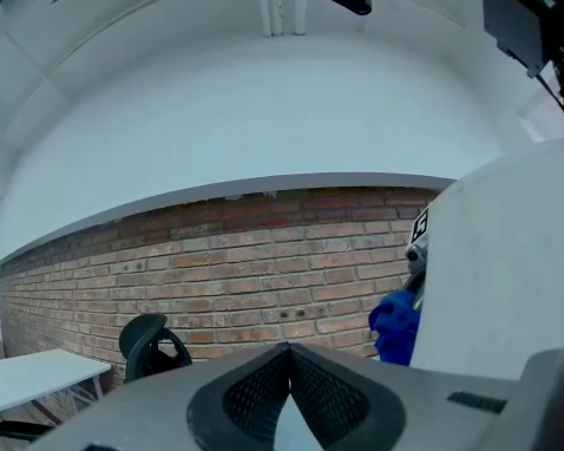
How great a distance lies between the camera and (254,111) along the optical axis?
73.6 centimetres

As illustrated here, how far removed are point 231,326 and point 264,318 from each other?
131mm

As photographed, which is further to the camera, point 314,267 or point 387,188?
point 387,188

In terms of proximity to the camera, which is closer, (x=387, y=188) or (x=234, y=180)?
(x=234, y=180)

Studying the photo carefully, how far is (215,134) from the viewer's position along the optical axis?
0.698m

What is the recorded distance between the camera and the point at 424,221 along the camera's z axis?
24.9 cm

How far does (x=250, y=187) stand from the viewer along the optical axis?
66.6cm

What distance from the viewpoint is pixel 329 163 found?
24.96 inches

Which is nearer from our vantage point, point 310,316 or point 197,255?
point 310,316

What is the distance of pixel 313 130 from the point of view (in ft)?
2.264

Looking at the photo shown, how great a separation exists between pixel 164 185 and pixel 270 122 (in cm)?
49.1

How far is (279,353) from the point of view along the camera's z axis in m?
0.085

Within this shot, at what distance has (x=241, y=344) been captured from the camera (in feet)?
1.839

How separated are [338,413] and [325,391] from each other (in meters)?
0.012

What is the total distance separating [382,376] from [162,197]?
0.798 meters

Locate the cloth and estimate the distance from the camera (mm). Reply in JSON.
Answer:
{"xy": [394, 327], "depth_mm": 154}

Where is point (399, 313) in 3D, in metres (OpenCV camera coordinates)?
(0.132, 0.095, 0.160)

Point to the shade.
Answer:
[513, 259]

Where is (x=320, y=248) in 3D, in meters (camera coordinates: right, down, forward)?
(0.148, 0.087, 0.674)
